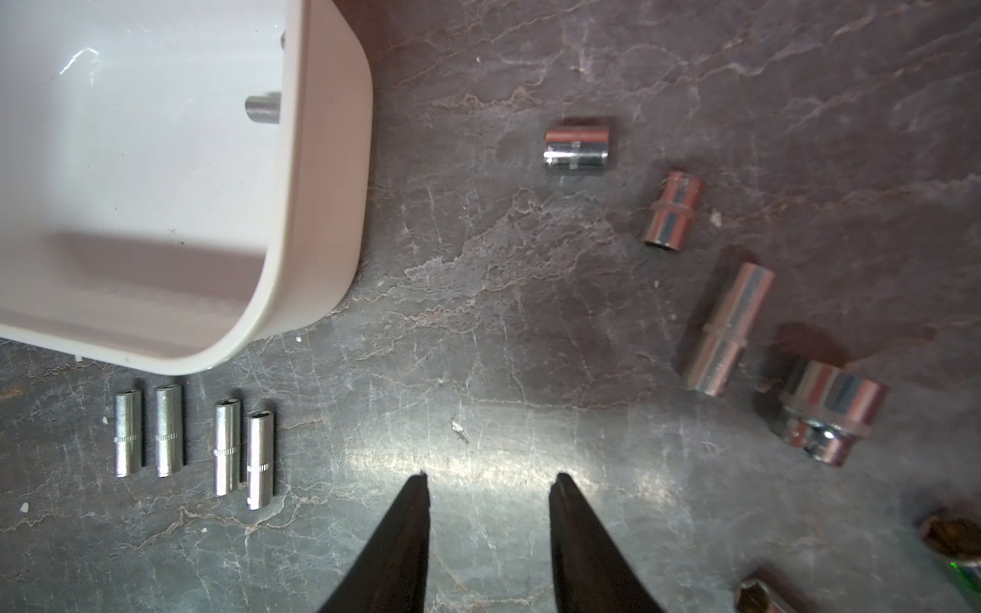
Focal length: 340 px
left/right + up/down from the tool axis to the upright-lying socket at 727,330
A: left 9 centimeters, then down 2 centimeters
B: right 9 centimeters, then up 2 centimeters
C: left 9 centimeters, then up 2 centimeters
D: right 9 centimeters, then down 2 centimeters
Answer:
B
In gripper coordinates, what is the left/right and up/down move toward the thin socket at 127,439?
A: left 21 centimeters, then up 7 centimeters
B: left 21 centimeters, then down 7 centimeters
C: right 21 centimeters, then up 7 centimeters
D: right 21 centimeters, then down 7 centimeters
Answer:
B
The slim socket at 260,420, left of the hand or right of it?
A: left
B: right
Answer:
A
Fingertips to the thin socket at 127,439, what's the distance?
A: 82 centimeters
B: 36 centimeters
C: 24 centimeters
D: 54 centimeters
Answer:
C
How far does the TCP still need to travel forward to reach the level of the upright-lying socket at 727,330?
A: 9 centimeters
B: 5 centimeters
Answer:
B
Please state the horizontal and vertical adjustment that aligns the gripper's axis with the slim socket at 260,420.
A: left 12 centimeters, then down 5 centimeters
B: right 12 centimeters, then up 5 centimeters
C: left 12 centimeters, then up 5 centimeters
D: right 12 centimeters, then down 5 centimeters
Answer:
A
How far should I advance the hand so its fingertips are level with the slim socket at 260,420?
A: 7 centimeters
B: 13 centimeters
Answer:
A
